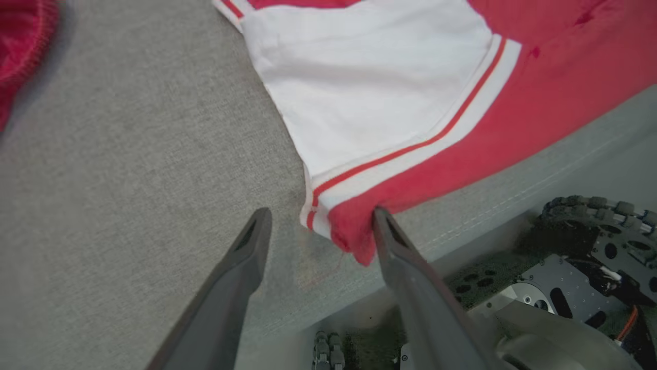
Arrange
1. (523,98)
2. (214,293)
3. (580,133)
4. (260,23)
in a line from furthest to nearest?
(580,133)
(523,98)
(260,23)
(214,293)

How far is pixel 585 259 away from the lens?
372mm

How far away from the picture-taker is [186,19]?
144 millimetres

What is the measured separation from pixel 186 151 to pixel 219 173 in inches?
0.88

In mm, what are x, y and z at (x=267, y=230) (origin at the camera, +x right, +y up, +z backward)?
(-25, -14, -102)

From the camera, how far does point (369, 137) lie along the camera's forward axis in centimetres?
14.6

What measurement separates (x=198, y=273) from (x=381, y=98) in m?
0.148

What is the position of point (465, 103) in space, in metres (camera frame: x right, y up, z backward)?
(0.084, 0.057, -0.150)

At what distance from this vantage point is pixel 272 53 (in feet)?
0.440

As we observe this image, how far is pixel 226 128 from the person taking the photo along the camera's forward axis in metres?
0.146

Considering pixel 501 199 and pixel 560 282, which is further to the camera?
pixel 560 282

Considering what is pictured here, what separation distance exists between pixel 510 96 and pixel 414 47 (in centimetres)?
6.9

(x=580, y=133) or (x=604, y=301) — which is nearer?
(x=580, y=133)

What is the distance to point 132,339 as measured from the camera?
14.3 centimetres

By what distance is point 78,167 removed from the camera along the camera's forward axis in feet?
0.444

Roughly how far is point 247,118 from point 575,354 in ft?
1.270

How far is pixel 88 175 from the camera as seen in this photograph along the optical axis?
0.136m

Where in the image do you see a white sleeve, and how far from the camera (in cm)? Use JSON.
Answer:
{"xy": [369, 92], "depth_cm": 14.4}
